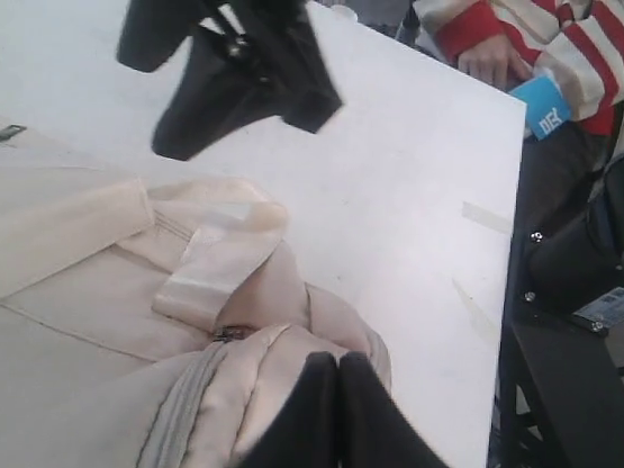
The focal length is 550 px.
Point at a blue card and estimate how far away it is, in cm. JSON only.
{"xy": [546, 110], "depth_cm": 81.1}
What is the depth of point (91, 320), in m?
0.305
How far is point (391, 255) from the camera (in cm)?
48.0
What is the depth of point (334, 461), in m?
0.083
